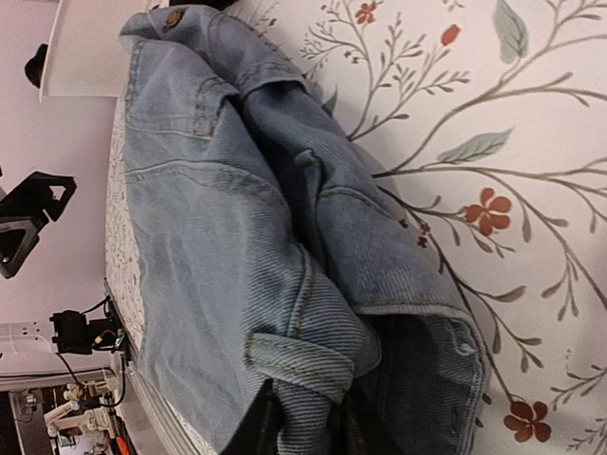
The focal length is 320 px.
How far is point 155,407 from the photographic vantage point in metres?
0.431

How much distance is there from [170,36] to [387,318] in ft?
0.820

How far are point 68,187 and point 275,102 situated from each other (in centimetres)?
29.9

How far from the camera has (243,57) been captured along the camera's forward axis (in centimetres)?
16.6

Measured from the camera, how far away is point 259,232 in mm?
106

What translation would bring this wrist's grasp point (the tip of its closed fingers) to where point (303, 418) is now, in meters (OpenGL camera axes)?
(-0.002, 0.001, 0.017)

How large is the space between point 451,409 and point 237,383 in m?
0.148

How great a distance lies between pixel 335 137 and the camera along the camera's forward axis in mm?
129

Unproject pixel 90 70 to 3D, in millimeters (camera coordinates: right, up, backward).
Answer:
(-345, 250, -400)

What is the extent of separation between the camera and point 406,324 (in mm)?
111

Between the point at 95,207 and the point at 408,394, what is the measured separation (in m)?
0.838

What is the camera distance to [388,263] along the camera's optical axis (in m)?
0.101

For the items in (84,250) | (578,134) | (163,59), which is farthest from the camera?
(84,250)

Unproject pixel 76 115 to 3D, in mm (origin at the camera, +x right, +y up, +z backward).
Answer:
(-563, 273, -627)

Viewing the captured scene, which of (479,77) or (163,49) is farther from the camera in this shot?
(163,49)

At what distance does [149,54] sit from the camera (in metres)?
0.187

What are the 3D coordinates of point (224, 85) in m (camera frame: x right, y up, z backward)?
(-0.040, 0.070, -0.147)

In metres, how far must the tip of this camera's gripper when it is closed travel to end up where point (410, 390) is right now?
0.042

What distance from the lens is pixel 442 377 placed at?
10.1cm

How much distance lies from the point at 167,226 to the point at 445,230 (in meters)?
0.212

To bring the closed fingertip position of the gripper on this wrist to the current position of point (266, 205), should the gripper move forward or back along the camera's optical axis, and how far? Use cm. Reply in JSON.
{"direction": "forward", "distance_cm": 1.9}

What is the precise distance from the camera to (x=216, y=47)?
181 mm

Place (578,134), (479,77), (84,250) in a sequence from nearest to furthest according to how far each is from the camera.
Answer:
(578,134) → (479,77) → (84,250)

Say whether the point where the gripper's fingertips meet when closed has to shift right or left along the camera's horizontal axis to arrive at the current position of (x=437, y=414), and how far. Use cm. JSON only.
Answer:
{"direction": "right", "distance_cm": 4.8}

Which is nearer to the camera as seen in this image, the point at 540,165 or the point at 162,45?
the point at 540,165

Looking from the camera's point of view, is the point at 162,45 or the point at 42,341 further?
the point at 42,341

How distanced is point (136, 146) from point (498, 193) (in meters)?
0.231
